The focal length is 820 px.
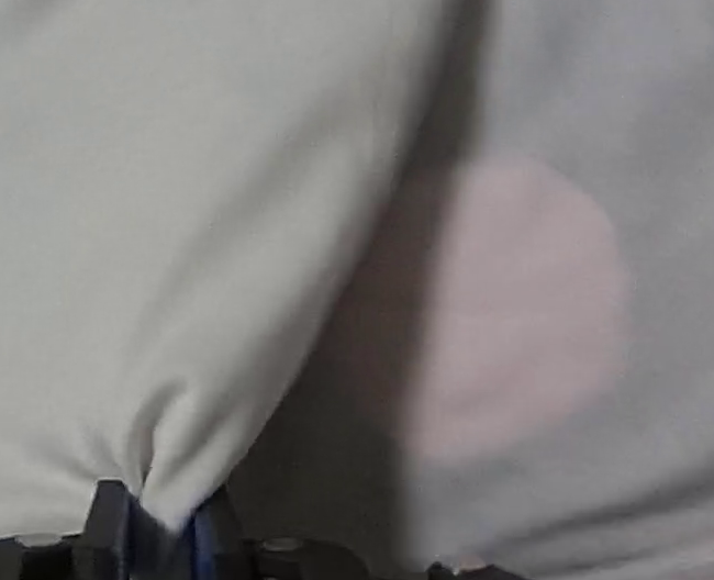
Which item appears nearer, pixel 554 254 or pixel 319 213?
pixel 319 213

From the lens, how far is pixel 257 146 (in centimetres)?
16.8

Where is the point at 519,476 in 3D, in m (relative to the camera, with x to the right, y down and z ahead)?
(0.039, 0.043, 0.187)

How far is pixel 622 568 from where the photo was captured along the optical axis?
181 millimetres

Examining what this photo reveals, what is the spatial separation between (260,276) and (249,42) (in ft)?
0.207

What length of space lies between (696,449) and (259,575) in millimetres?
119

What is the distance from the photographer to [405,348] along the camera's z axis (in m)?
0.200

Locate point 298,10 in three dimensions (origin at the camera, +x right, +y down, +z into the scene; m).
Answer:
(-0.012, -0.065, 0.182)

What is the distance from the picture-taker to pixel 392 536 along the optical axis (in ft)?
0.630

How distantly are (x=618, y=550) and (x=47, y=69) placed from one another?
0.646ft

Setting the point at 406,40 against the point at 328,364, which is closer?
the point at 406,40

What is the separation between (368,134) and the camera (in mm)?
166

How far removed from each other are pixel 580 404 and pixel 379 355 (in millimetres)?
51

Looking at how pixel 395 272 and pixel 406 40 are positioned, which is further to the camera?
pixel 395 272

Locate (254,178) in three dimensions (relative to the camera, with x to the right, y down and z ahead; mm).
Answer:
(-21, -23, 164)

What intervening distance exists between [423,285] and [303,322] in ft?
0.191

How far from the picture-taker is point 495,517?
0.187 m

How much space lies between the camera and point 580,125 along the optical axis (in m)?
0.193

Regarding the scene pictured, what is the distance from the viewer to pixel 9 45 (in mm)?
226

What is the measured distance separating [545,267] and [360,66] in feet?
0.208

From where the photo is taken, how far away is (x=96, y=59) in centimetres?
20.6
